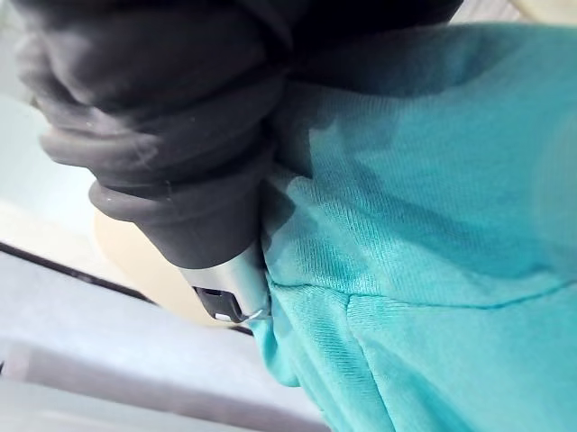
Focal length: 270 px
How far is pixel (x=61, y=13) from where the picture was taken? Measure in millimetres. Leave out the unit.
35
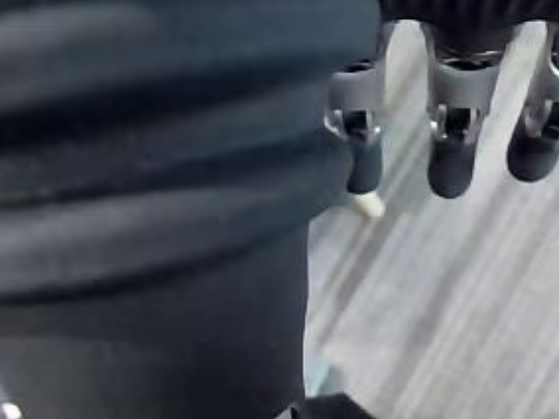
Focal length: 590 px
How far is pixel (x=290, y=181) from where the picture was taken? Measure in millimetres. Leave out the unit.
57
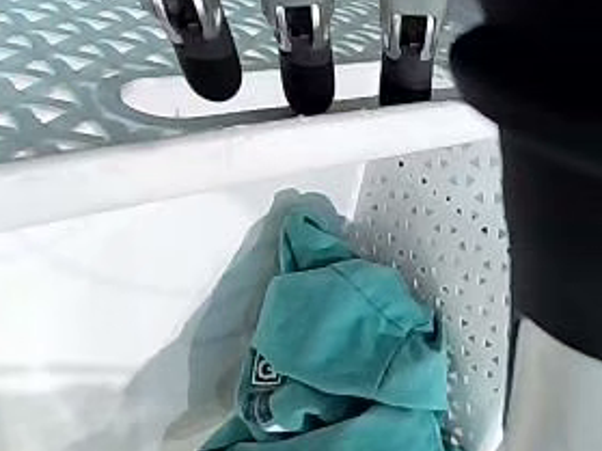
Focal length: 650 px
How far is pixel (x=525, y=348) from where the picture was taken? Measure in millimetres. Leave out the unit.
76
